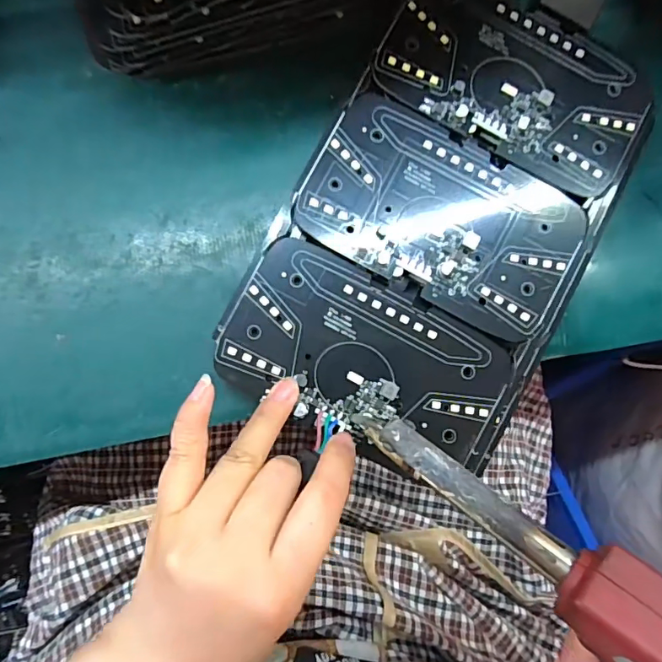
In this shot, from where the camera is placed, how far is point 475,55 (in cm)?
25.0

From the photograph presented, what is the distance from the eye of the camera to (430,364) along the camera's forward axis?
0.761ft

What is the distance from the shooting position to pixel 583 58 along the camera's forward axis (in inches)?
9.97

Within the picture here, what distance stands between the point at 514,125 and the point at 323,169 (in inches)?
3.78

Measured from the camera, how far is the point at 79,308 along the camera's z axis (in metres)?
0.244

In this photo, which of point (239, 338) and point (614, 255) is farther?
point (614, 255)

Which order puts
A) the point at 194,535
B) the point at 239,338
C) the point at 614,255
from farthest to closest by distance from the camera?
the point at 614,255, the point at 239,338, the point at 194,535

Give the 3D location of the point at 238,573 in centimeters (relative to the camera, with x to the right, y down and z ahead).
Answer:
(-3.2, 8.4, 16.5)

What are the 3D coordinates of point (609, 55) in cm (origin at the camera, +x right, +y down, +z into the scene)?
(13.8, -13.6, 25.3)

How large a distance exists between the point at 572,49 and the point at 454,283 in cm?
13.3

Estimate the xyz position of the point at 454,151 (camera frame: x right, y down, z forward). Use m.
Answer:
(0.060, -0.086, 0.244)

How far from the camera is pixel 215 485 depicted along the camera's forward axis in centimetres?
19.3

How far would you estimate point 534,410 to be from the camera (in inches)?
14.48

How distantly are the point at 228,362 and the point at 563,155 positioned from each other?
191 mm

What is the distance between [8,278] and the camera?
242 mm

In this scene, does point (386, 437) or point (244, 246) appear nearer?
point (386, 437)

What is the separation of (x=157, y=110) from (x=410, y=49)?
127mm

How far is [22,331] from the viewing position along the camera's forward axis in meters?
0.241

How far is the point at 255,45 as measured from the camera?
25.8 centimetres

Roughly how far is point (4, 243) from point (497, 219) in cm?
23.8

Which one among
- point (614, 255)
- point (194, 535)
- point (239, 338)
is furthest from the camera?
point (614, 255)

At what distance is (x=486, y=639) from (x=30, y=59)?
1.381 ft

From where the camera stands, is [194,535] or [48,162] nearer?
[194,535]
